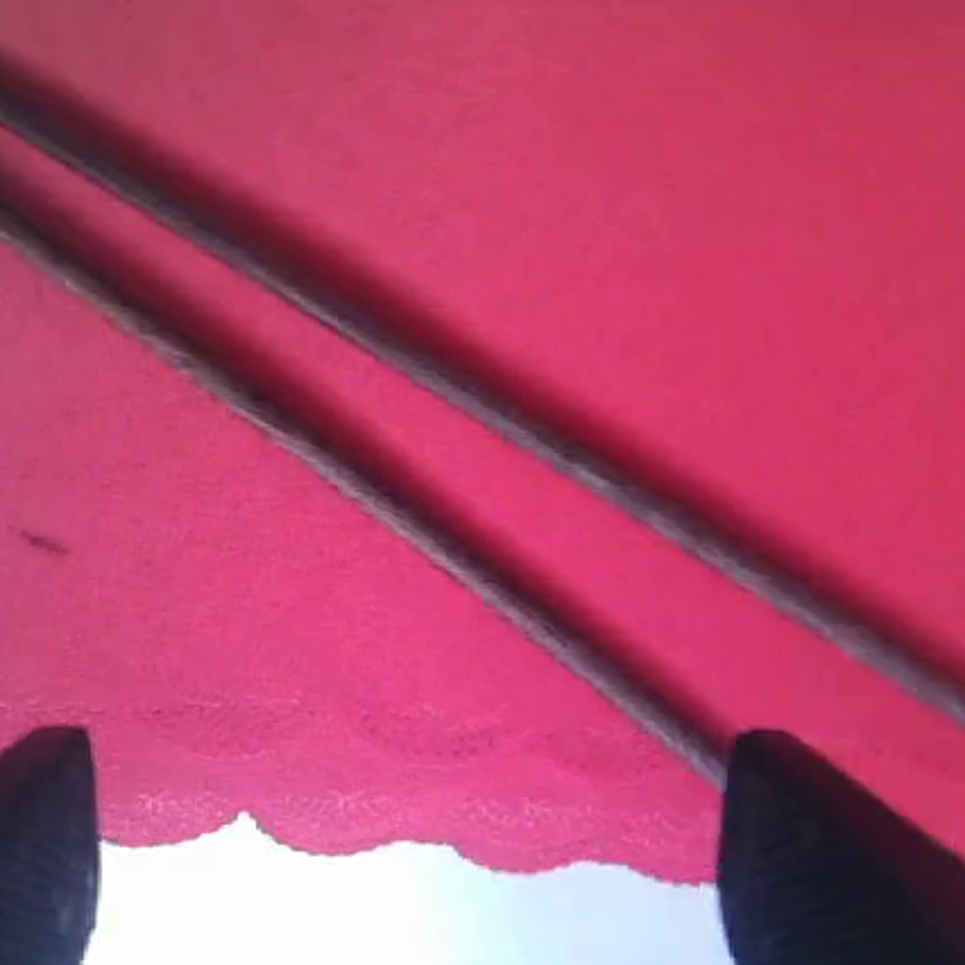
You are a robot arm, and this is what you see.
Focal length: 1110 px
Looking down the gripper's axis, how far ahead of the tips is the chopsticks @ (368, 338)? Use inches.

Roughly 2.9 inches ahead of the tips.

